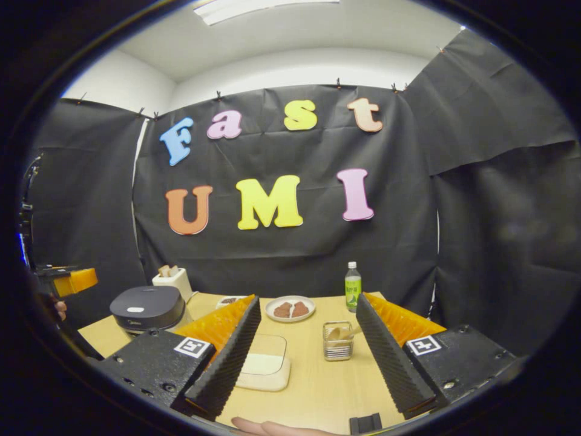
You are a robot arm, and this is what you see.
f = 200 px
Say the depth of the point at <414, 232>. Reply in plain English.
Answer:
I'd estimate 89.1 centimeters.
depth from camera for the point at <285, 189>
Reply in plain English.
Answer:
104.6 centimeters, roughly.
distance camera the point at <152, 218>
Reply in plain English.
Answer:
102.4 centimeters from the camera.
Depth estimate for the point at <181, 214>, please. Reply in plain English.
Answer:
It's 105.7 centimeters away.
how far between the point at <339, 357> and the point at <285, 189>
Reply in plain English.
Answer:
Around 91.0 centimeters.
